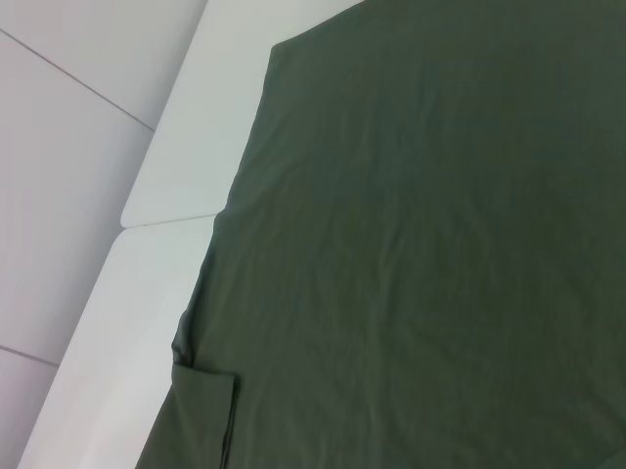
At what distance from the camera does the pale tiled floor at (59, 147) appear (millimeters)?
It's 860mm away.
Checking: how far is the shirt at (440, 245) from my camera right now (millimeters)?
The depth is 444mm.
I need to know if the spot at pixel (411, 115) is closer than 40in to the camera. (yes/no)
yes
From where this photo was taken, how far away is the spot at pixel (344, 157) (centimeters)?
It's roughly 57.0cm from the lens.
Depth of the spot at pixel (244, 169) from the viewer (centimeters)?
It's roughly 69.0cm from the lens.
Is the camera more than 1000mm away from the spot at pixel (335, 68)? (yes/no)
no
